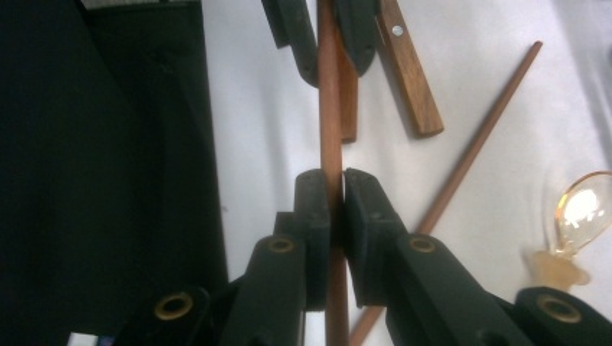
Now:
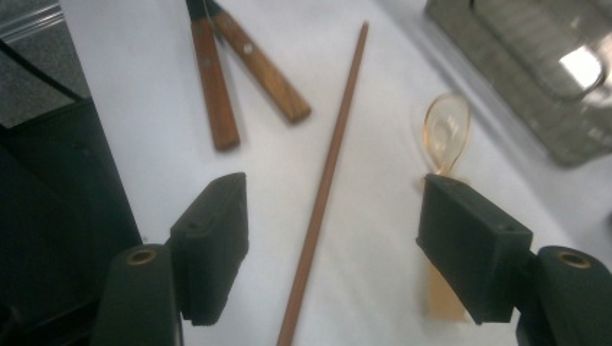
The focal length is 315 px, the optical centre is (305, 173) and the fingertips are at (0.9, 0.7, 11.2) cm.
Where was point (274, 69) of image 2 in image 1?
[419, 68]
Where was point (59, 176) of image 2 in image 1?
[141, 98]
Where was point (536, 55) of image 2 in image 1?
out of view
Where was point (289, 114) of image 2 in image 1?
[419, 127]
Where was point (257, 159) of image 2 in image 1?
[365, 162]
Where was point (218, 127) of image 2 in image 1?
[341, 118]
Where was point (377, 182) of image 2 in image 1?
[484, 235]
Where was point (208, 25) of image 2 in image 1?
out of view
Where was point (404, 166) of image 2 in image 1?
[519, 229]
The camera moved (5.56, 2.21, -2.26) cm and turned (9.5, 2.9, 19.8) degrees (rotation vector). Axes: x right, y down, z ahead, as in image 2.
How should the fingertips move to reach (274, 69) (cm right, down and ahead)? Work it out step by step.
Match in image 1: (419, 68)
Lens distortion: small
Without the rotation = (419, 68) rotated by (-9.5, -2.9, -19.8) degrees = (366, 96)
Shift in x = 366 - 274 = 92 px
Pixels from centre = 366 - 305 = 61 px
Depth = (focal length · move right - pixels from centre · move ahead) / shift = (315 · 5.56 - 61 · (-2.26)) / 92 = (1751.4 - (-137.86)) / 92 = 1889.26 / 92 = 20.5 cm
Right of the camera = (x - centre x) · depth / focal length = (274 - 305) · 20.5 / 315 = -2.0 cm
Down from the camera = (y - centre y) · depth / focal length = (69 - 173) · 20.5 / 315 = -6.8 cm
From the fingertips = (right, down, depth) - fingertips = (-2.0, -6.8, 20.5) - (0.9, 0.7, 11.2) = (-2.9, -7.5, 9.3) cm
If I closed now, would that point be between the fingertips? no
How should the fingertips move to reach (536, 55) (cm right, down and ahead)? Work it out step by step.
Match in image 1: out of view, so can't triangulate
Depth ≈ 17.1 cm
Right of the camera ≈ 12.7 cm
Down from the camera ≈ -6.5 cm
From the fingertips = (right, down, depth) - fingertips = (12.7, -6.5, 17.1) - (0.9, 0.7, 11.2) = (11.8, -7.2, 5.9) cm
If I closed now, would that point be between the fingertips? no
